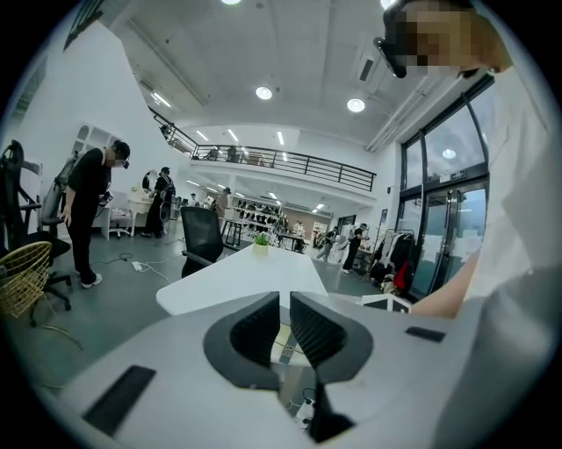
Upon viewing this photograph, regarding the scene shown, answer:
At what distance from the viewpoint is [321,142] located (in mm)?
4502

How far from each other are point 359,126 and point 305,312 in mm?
5761

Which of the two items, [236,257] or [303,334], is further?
[236,257]

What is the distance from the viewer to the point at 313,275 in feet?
3.03

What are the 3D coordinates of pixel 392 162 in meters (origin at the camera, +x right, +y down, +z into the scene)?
(3.706, -2.197, 3.545)

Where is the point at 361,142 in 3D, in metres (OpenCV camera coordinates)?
(3.016, -3.328, 4.297)

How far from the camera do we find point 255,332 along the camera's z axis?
0.07 meters

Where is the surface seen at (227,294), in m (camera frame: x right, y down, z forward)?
(-0.219, 0.261, 0.453)

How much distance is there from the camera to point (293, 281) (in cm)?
74.3

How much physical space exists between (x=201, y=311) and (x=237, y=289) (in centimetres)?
51.1

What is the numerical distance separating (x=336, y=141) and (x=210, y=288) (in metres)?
5.86

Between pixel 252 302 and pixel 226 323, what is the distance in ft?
0.08

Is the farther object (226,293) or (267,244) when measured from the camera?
(267,244)

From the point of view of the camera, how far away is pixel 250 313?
7.0 cm

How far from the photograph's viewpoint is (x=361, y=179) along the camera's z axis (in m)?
4.42

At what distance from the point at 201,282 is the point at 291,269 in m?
0.63

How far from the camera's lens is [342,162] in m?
4.46

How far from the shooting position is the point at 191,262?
958mm

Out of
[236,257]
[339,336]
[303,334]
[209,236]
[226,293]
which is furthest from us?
[209,236]

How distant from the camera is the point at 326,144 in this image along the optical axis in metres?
4.49

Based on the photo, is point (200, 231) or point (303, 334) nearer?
point (303, 334)

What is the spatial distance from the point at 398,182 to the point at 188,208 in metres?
5.31

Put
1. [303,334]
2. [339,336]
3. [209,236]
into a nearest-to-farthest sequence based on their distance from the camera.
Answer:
[339,336]
[303,334]
[209,236]
